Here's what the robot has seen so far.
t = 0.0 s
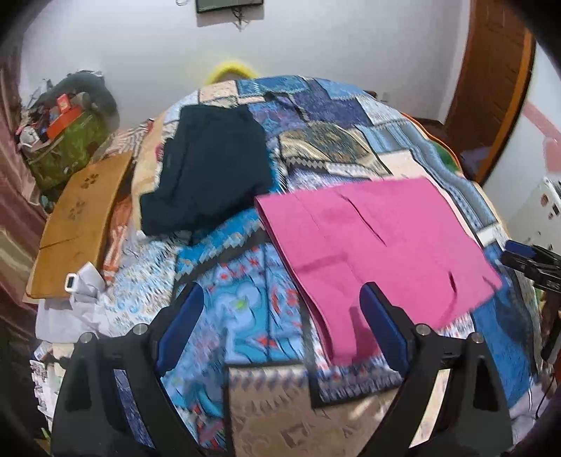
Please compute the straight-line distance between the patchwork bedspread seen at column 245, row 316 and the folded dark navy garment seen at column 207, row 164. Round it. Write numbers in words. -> Twelve inches
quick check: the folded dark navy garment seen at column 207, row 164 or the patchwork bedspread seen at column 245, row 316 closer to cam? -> The patchwork bedspread
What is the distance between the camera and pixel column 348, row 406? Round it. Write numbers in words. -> Four inches
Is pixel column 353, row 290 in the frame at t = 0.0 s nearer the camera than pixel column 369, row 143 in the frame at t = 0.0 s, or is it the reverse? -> Pixel column 353, row 290 in the frame at t = 0.0 s
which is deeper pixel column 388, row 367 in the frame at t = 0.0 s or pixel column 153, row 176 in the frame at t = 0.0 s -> Pixel column 153, row 176 in the frame at t = 0.0 s
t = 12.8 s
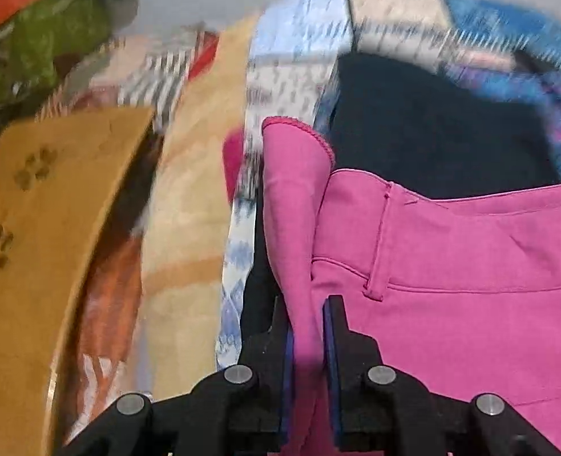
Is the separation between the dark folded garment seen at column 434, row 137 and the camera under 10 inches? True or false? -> True
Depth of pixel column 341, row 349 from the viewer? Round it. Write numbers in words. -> Four inches
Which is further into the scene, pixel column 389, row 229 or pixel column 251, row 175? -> Pixel column 251, row 175
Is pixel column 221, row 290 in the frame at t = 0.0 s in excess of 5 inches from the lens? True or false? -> True
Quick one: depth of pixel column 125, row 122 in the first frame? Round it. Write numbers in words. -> Forty-five inches
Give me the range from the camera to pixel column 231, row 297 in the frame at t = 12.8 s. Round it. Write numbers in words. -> Ten inches
